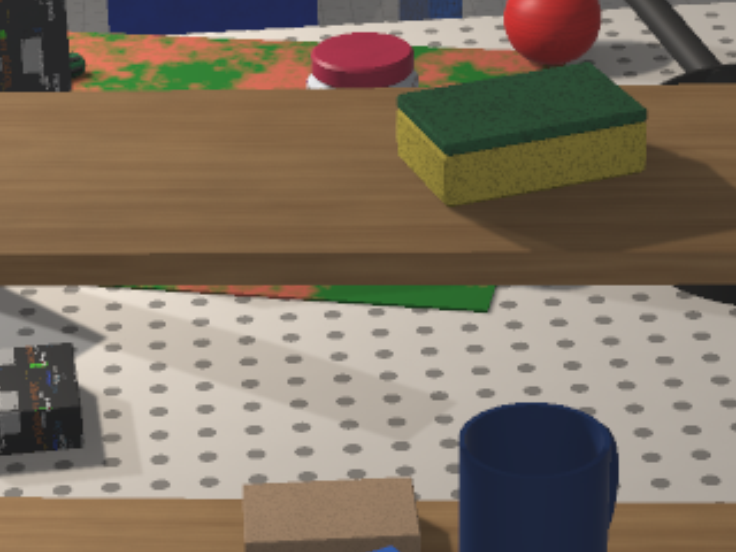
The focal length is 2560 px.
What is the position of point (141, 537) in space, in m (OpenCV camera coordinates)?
(-0.119, 0.138, 1.347)

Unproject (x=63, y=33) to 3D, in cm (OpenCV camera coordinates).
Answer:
(-20.4, -16.3, 170.9)

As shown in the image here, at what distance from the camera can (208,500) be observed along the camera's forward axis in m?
1.38

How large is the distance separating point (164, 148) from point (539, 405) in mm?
218

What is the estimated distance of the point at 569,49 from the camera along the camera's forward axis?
1.92m

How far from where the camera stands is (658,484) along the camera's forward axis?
1.42 metres

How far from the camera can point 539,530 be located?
46.78 inches

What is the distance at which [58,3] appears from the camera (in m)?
1.70

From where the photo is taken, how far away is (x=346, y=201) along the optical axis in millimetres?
1152

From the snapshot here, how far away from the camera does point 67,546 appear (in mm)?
1340

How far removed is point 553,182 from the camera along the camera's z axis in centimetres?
115.5

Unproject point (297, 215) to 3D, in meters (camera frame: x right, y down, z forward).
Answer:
(-0.031, -0.027, 1.141)

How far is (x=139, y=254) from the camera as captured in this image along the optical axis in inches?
43.70
